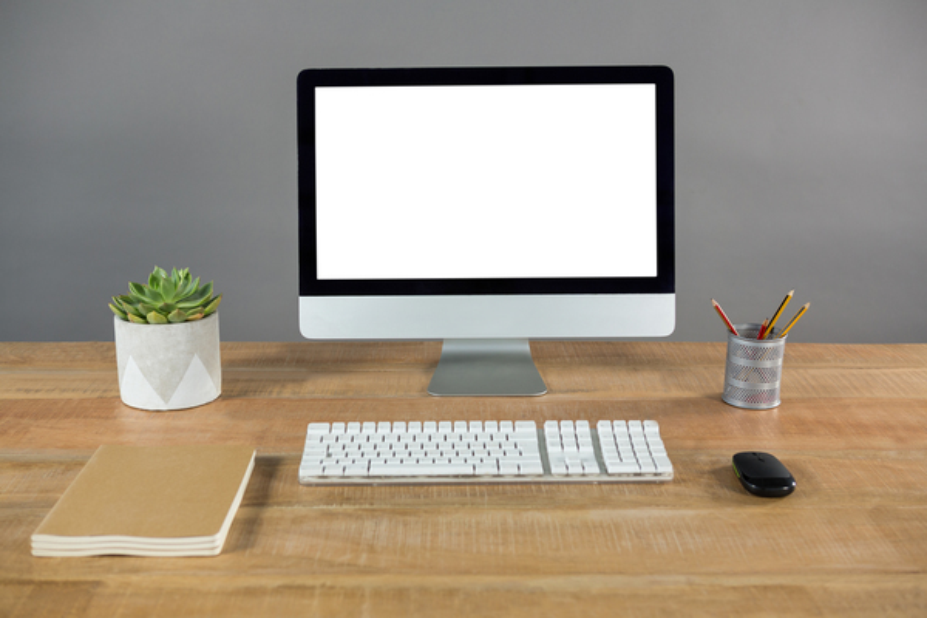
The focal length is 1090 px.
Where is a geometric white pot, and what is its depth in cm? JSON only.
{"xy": [169, 363], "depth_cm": 145.8}
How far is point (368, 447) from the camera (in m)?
1.289
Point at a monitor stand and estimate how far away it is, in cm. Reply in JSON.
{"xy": [485, 370], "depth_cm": 160.3}
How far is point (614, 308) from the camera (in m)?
1.580
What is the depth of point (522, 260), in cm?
157.8
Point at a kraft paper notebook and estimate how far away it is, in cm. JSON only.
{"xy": [149, 502], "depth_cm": 117.6}
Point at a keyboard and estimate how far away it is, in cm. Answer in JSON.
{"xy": [482, 451], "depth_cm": 128.0}
